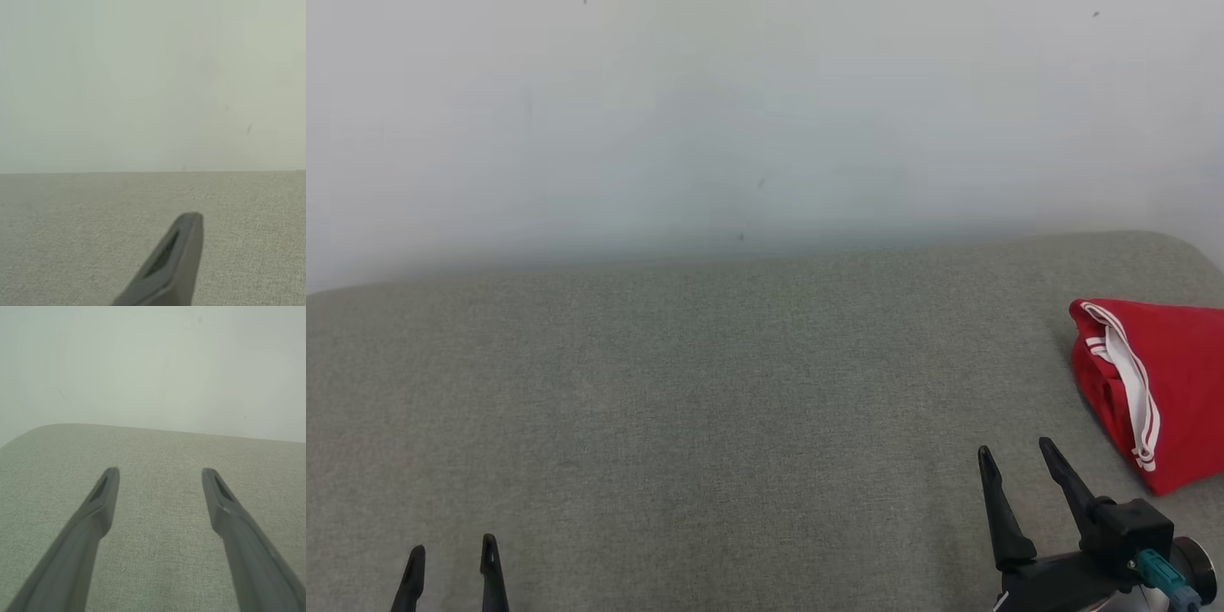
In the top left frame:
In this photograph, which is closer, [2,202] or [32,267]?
[32,267]

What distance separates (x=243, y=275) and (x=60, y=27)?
0.542 meters

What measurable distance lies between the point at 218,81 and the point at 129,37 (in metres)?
0.144

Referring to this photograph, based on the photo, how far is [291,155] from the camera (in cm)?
62.9

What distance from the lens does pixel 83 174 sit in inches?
21.57

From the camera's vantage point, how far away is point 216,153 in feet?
2.230

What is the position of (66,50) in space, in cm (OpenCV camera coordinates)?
(-12.3, -15.4, 72.1)

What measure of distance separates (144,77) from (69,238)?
356mm

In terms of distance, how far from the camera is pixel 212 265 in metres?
0.302

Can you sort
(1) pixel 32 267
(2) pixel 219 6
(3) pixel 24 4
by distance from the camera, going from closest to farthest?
1. (1) pixel 32 267
2. (2) pixel 219 6
3. (3) pixel 24 4

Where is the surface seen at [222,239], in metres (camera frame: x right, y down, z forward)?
(0.055, 0.071, 0.332)

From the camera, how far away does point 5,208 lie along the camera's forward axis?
483 mm

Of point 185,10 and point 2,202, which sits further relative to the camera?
point 185,10

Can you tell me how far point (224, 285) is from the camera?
0.276m

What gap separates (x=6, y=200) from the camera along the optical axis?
50.7 cm

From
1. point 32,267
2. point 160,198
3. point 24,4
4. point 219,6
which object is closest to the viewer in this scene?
point 32,267

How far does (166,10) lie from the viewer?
2.083 ft

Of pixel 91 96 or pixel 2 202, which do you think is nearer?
pixel 2 202

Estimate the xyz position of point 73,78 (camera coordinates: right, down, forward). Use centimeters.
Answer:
(-11.6, -11.4, 73.3)

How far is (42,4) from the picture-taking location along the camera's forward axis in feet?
2.325

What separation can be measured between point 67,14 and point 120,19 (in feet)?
0.268

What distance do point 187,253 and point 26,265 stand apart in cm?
29.3

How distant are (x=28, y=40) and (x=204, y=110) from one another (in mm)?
287
